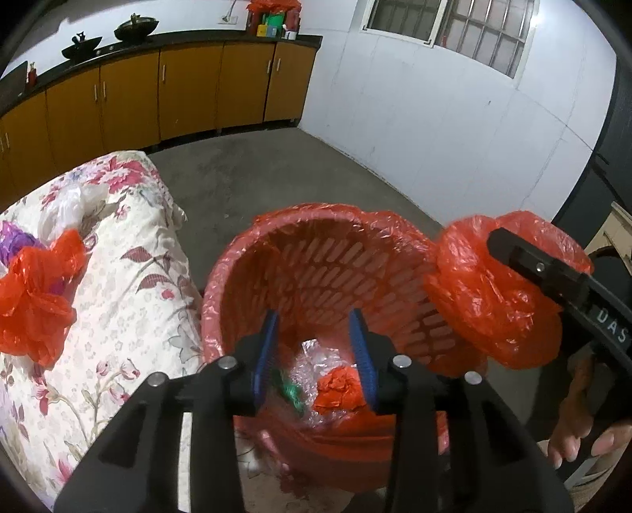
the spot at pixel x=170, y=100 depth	106.5 cm
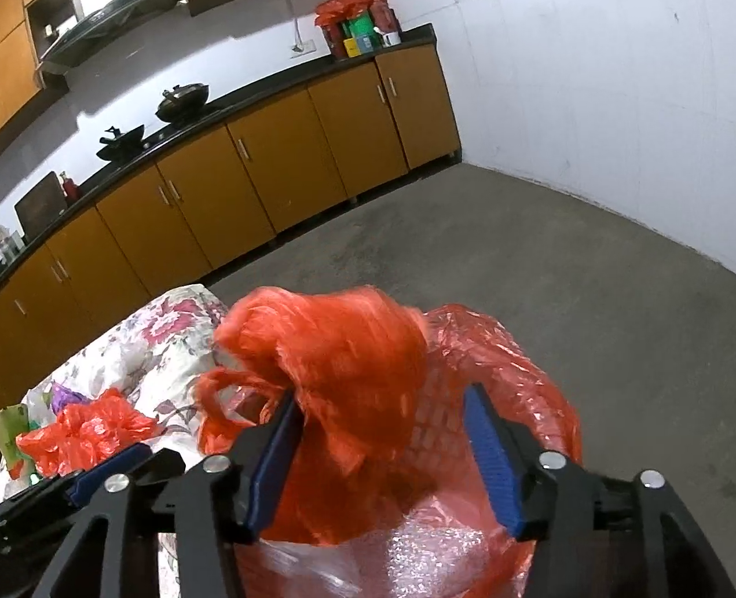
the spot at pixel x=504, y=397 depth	23.2 cm
